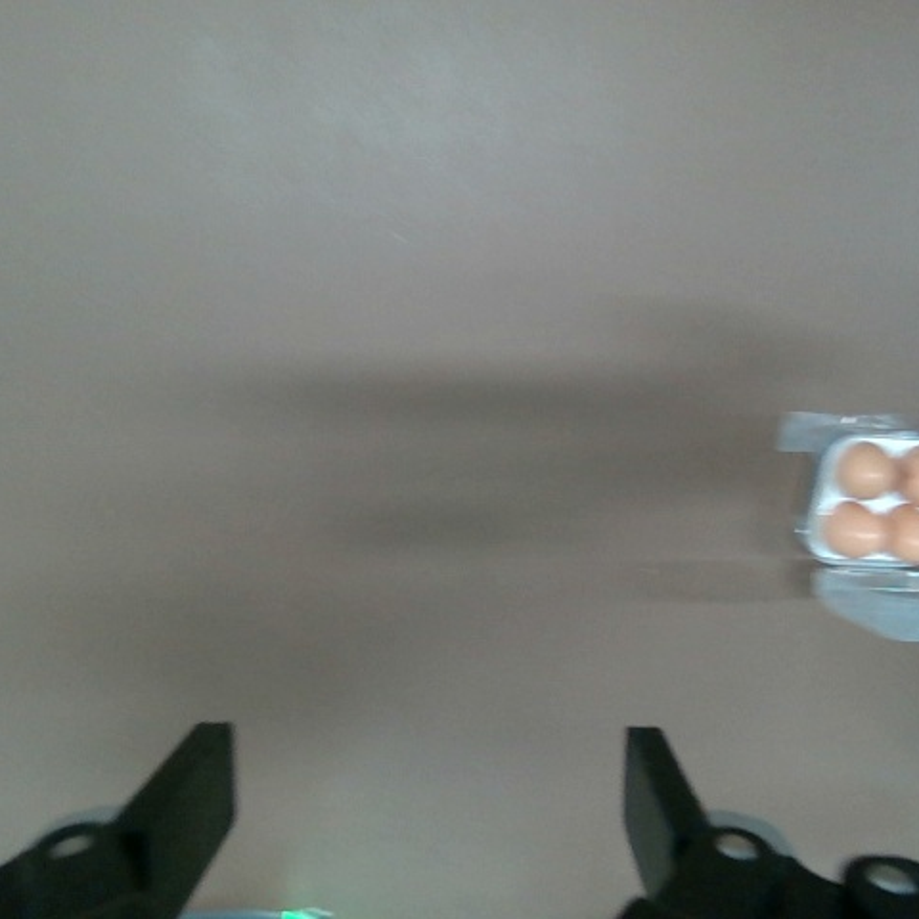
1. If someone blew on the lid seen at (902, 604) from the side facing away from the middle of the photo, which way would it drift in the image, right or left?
left
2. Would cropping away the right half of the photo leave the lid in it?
no
